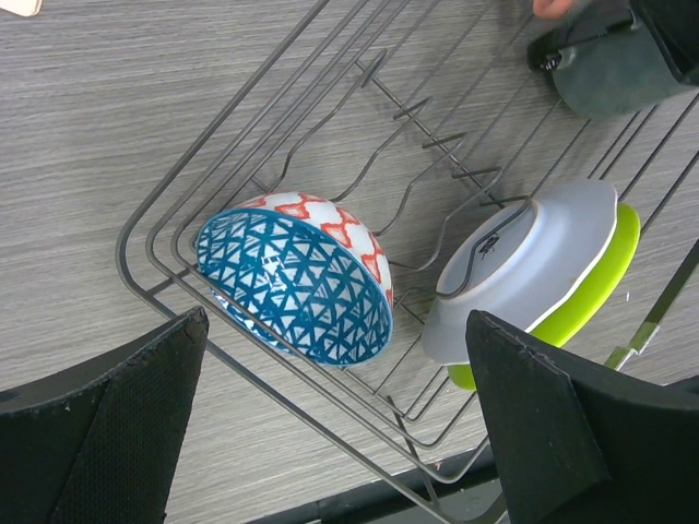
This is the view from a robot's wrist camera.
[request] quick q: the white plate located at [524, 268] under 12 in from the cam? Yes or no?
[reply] Yes
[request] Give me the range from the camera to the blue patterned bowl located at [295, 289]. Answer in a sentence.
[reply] Measured from the camera, the blue patterned bowl located at [295, 289] is 11.3 in away.
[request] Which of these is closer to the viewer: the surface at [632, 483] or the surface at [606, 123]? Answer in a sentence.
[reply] Looking at the surface at [632, 483] and the surface at [606, 123], what sits nearer the lens is the surface at [632, 483].
